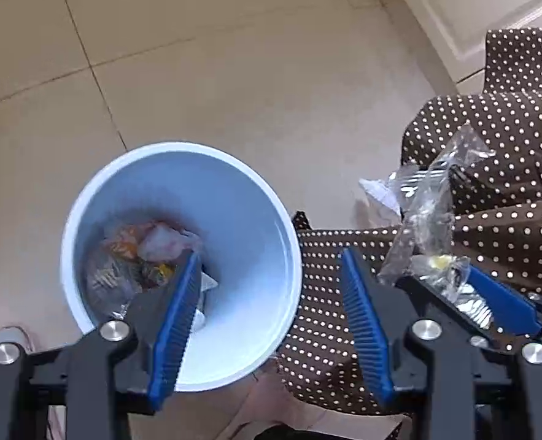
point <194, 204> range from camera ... 491 mm
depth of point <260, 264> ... 461 mm
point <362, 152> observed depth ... 871 mm
